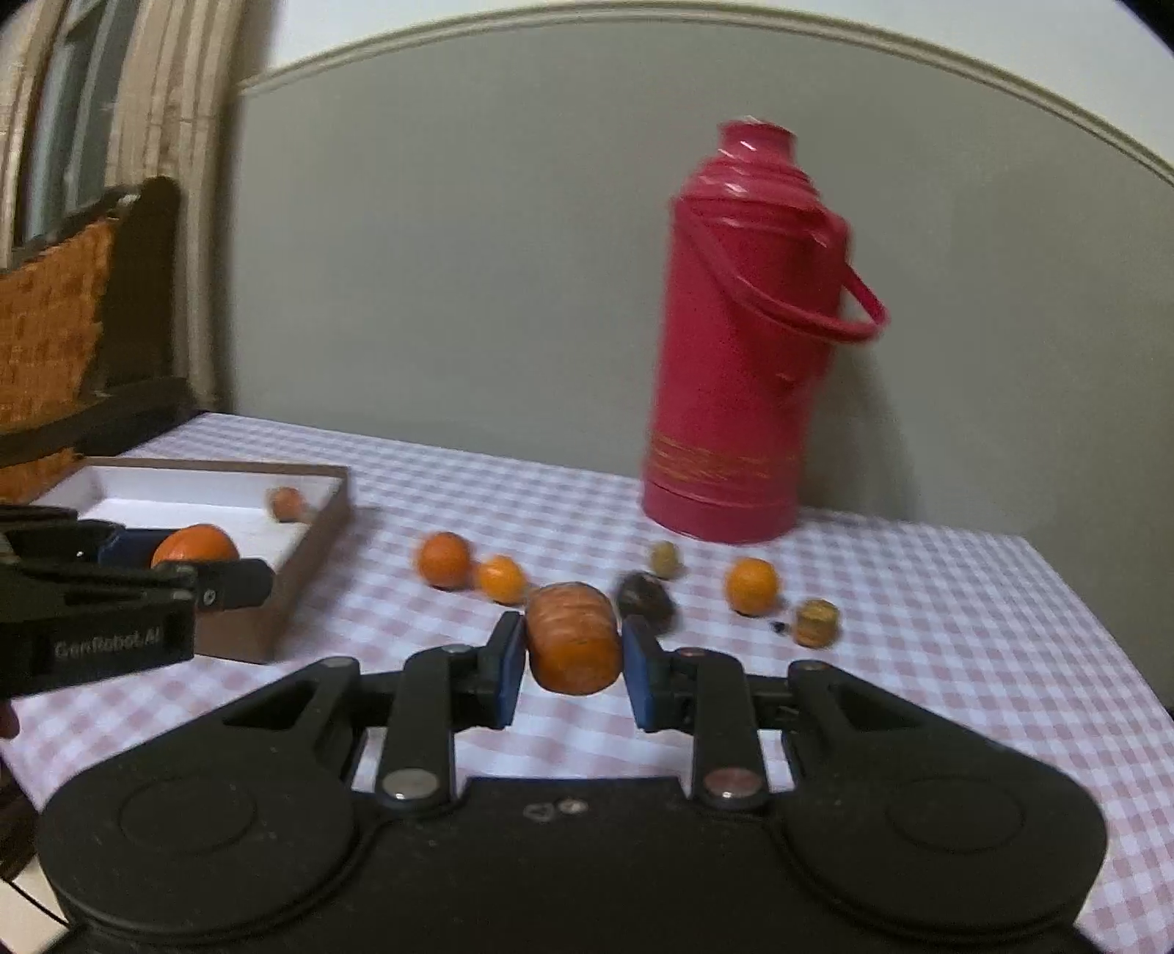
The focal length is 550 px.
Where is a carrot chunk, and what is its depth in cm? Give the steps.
Position in the image: (574, 637)
Edge pixels: (567, 582), (579, 696)
Size in pixels = sqrt((579 - 567)^2 + (696 - 582)^2) = 115 px
Physical size ≈ 3.0 cm
Depth = focal length * physical size / size in pixels = 550 * 3.0 / 115 = 14.3 cm
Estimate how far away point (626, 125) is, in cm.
49.2
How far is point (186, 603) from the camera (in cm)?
12.1
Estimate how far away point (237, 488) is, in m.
0.431
